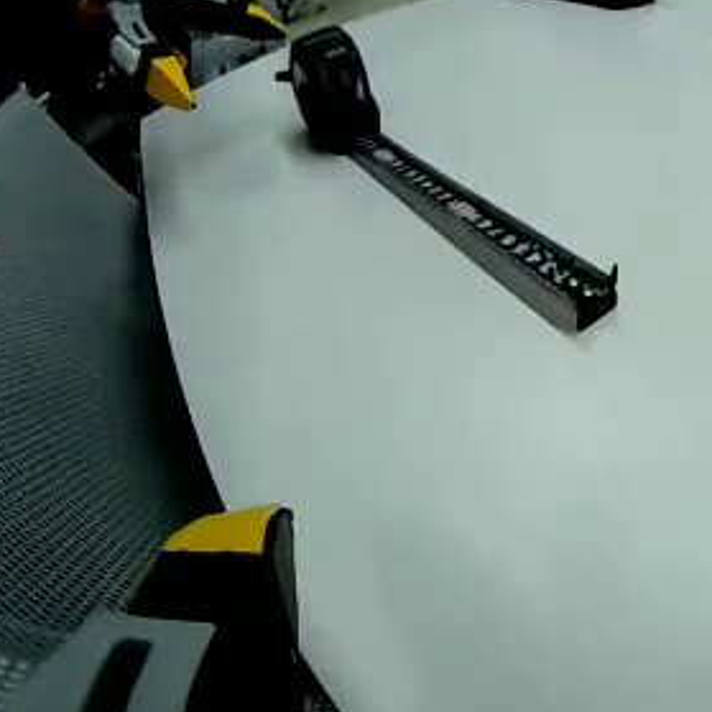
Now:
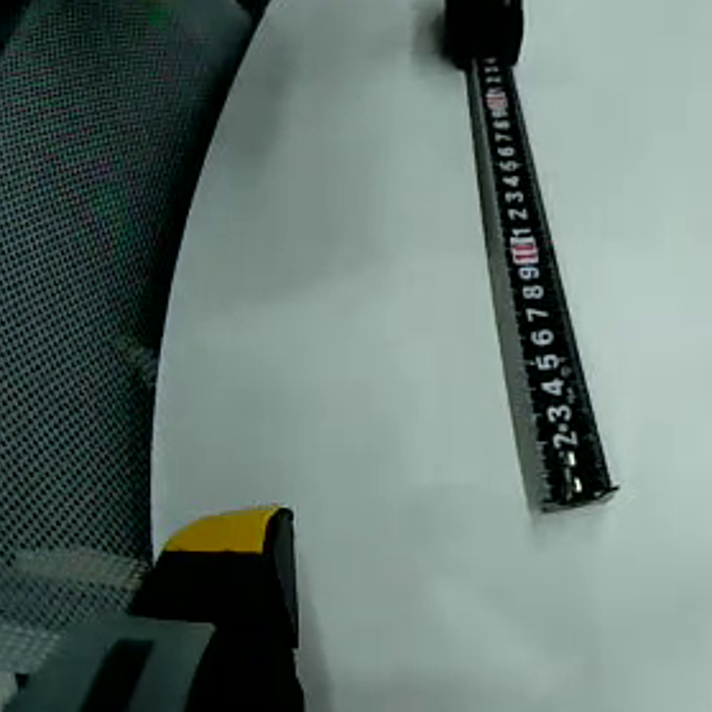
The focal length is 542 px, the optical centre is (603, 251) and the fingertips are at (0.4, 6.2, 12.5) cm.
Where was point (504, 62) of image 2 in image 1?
[373, 134]
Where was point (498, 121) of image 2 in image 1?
[393, 162]
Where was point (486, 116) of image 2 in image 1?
[381, 166]
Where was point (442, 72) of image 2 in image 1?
[327, 161]
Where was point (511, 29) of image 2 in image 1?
[369, 115]
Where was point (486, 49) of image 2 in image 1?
[354, 135]
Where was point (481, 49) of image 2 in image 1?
[351, 132]
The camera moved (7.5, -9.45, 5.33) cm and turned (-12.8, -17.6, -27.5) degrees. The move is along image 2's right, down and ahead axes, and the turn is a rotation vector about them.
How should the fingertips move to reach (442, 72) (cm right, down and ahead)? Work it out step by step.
Same point in image 1: (327, 161)
Lens distortion: too large to triangulate
Depth by eye ≈ 30.2 cm
Right of the camera ≈ -9.6 cm
Down from the camera ≈ -10.7 cm
Offset = (right, down, depth) - fingertips = (-9.6, -10.7, 30.2) - (0.4, 6.2, 12.5) = (-10.0, -16.9, 17.7) cm
Between the fingers? no
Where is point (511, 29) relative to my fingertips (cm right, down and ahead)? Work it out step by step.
Same point in image 1: (369, 115)
Lens distortion: too large to triangulate
Depth by eye ≈ 29.5 cm
Right of the camera ≈ -5.4 cm
Down from the camera ≈ -13.0 cm
Offset = (right, down, depth) - fingertips = (-5.4, -13.0, 29.5) - (0.4, 6.2, 12.5) = (-5.8, -19.2, 17.0) cm
Between the fingers? no
